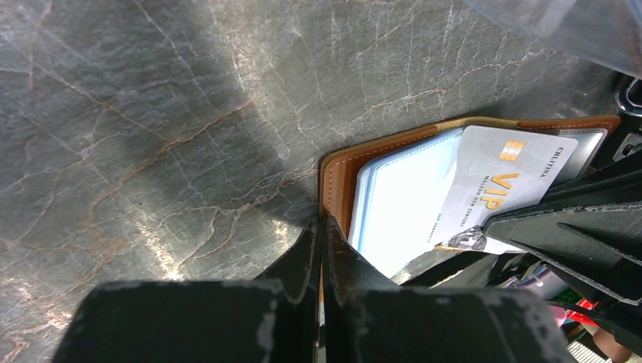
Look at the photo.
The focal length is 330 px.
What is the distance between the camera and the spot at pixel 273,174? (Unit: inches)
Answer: It's about 4.8 in away.
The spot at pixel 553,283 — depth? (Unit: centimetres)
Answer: About 40.7 cm.
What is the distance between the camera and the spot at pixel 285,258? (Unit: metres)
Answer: That's 0.095 m.
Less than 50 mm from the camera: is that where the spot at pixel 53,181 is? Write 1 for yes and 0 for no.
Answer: 0
